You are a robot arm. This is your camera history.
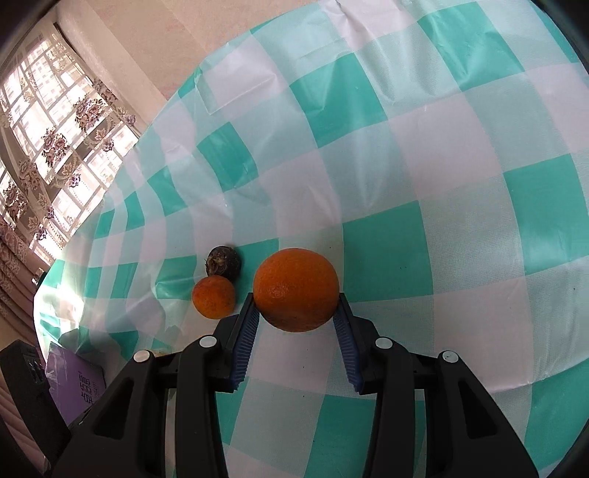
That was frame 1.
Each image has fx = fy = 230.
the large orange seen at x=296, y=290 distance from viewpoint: 96 millimetres
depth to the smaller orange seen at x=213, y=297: 162 millimetres
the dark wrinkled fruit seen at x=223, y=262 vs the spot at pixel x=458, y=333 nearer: the spot at pixel x=458, y=333
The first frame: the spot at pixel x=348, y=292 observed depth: 135 millimetres
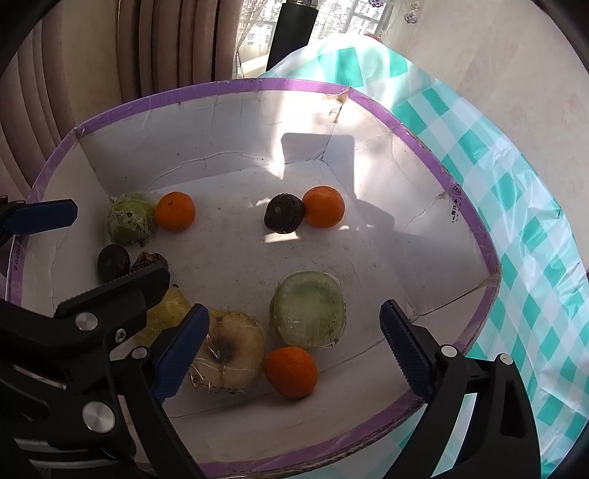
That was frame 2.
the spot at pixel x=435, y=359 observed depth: 65 millimetres
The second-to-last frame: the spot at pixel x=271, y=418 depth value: 106 millimetres
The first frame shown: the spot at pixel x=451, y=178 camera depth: 102 millimetres
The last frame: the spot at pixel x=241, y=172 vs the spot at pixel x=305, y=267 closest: the spot at pixel x=305, y=267
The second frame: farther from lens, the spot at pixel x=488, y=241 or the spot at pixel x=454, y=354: the spot at pixel x=488, y=241
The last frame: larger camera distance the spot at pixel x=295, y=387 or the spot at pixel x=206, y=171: the spot at pixel x=206, y=171
